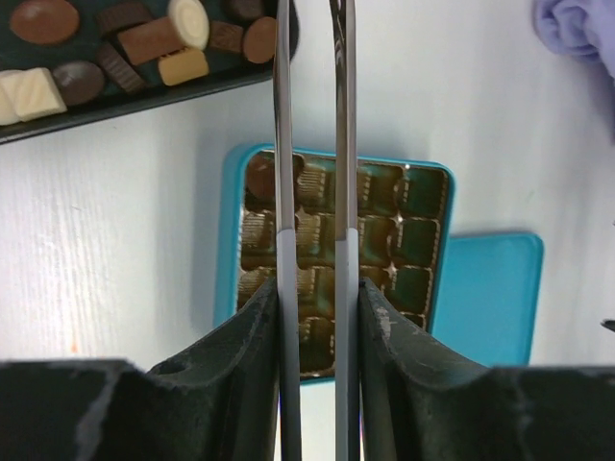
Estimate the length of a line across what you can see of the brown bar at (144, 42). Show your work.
Real size ~ 3.5 cm
Opposite edges: (124, 50), (175, 32)
Apparent size = sqrt((175 - 124)**2 + (50 - 32)**2) = 54 px
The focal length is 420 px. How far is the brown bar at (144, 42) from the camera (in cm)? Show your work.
Depth = focal length * real size / apparent size = 420 * 3.5 / 54 = 27.2 cm
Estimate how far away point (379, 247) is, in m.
0.353
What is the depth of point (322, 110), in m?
0.348
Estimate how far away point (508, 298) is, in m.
0.481
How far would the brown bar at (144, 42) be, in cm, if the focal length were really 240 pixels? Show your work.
Depth = focal length * real size / apparent size = 240 * 3.5 / 54 = 15.6 cm
